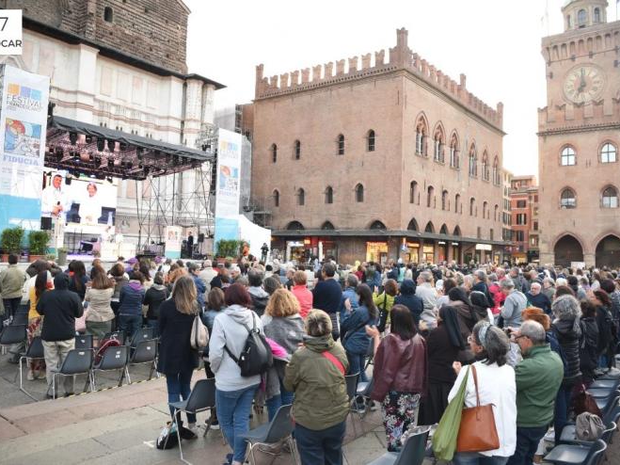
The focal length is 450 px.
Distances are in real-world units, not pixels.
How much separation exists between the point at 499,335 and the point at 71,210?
25.0 metres

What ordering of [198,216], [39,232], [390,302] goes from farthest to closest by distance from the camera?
[198,216] → [39,232] → [390,302]

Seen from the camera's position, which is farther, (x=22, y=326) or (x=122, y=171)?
(x=122, y=171)

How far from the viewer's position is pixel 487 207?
1623 inches

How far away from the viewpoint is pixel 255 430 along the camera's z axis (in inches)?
158

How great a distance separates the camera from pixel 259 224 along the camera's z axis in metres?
35.6

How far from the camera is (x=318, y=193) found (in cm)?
3296

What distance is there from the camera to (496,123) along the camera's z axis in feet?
138

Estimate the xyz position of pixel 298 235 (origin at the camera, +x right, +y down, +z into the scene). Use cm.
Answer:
(-82, 24, 3333)

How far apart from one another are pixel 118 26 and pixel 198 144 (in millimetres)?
11351

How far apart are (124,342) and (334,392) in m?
4.96

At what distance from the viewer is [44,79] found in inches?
694

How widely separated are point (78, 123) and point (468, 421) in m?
18.2

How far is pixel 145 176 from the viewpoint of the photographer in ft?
77.8

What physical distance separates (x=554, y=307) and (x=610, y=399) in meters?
0.99

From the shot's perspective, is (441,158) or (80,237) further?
(441,158)

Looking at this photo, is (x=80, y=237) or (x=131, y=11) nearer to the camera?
(x=80, y=237)

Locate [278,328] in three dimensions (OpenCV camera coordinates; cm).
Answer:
(-32, 96, 454)

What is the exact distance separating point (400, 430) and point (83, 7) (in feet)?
108

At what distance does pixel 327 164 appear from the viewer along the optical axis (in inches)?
1281

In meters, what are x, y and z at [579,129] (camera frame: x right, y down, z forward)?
(20.97, -8.03, 35.11)

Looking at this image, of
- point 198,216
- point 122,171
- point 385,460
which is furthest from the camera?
point 198,216

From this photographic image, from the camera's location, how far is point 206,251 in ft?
80.5
